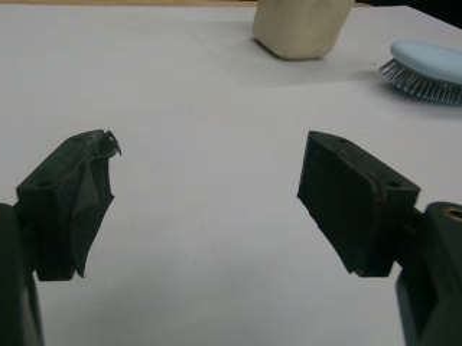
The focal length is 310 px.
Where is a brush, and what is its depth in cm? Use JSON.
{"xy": [439, 75], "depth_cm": 29.1}
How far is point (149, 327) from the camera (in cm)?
12.8
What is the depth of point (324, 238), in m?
0.175
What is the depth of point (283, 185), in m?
0.202
